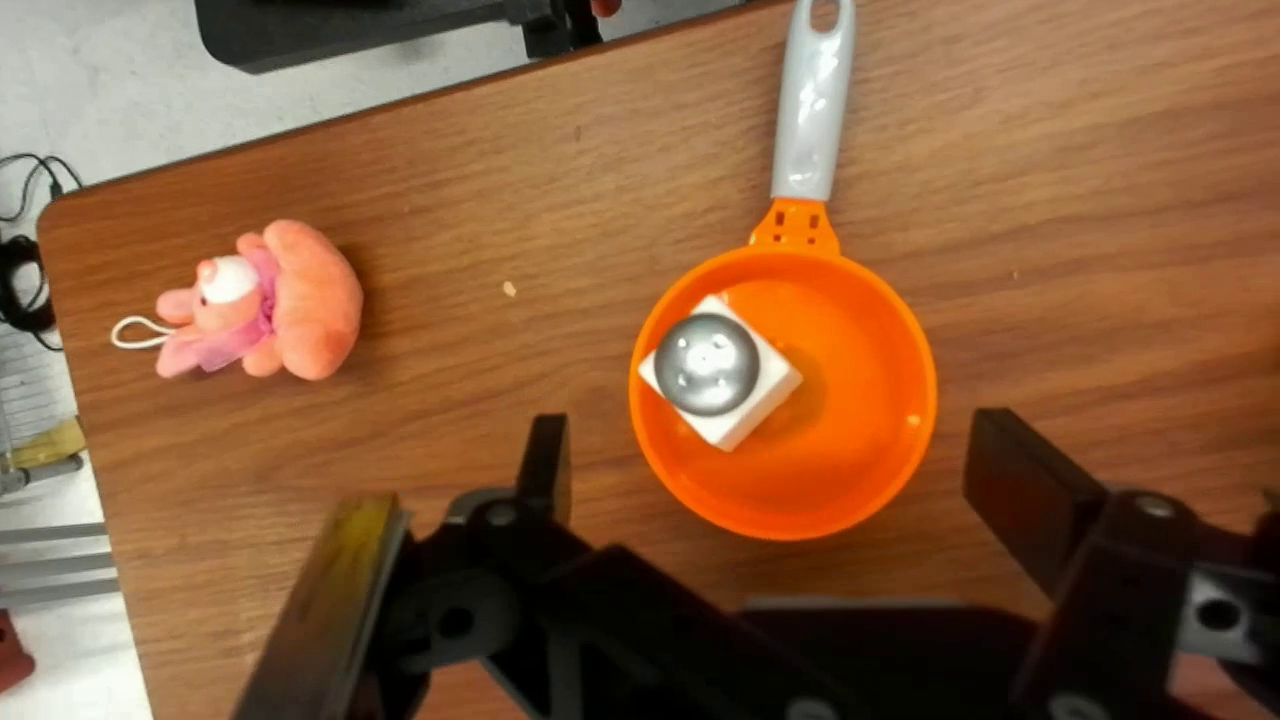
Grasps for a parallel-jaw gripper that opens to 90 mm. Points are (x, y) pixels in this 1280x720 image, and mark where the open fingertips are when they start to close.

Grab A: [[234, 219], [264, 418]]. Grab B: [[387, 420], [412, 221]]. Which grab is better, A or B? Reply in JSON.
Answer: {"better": "A", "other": "slips"}

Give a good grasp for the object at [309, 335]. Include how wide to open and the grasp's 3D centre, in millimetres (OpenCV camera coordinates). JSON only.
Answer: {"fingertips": [[293, 198], [301, 401]], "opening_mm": 73, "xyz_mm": [-124, -21, 266]}

